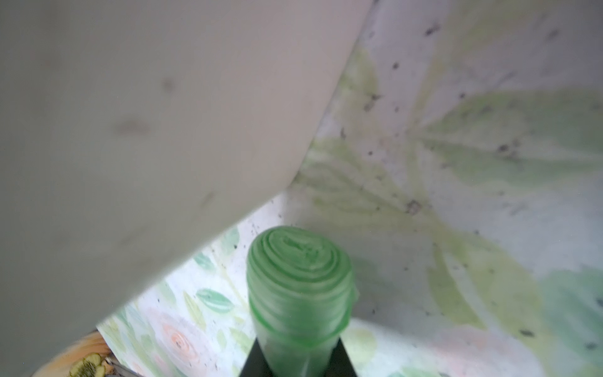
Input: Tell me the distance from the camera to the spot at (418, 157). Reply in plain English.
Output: 6.1 centimeters from the camera.
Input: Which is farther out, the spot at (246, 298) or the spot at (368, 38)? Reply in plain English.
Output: The spot at (246, 298) is the farther one.
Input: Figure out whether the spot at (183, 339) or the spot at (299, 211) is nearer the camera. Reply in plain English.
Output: It looks like the spot at (299, 211) is nearer.
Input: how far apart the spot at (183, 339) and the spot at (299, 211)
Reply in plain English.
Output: Best guess: 19.4 centimeters.
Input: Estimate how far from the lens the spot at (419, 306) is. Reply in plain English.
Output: Around 7.8 centimeters.
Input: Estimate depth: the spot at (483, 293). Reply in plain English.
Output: I'd say 6.7 centimeters.
